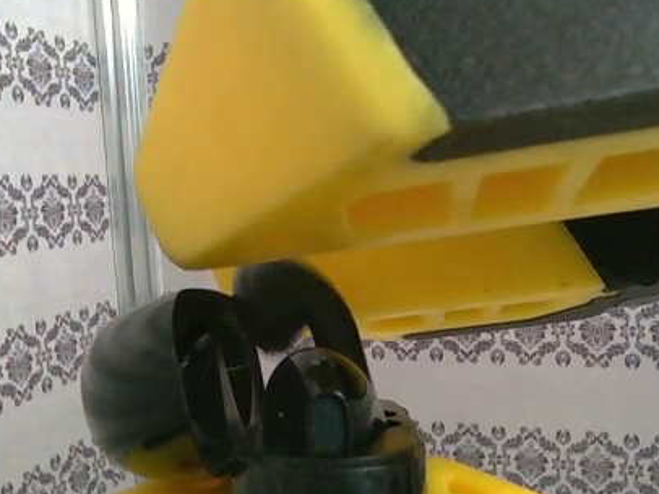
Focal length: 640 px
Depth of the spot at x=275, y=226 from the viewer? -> Approx. 0.062 meters
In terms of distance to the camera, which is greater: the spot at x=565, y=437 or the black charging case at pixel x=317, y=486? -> The spot at x=565, y=437
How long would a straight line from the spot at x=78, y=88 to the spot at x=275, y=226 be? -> Approx. 0.658 meters
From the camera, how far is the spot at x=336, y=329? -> Approx. 0.082 meters
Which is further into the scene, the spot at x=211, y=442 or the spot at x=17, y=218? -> The spot at x=17, y=218
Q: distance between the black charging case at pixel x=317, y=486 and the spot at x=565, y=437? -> Approx. 0.603 meters
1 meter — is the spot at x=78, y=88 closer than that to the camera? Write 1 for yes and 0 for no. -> 1
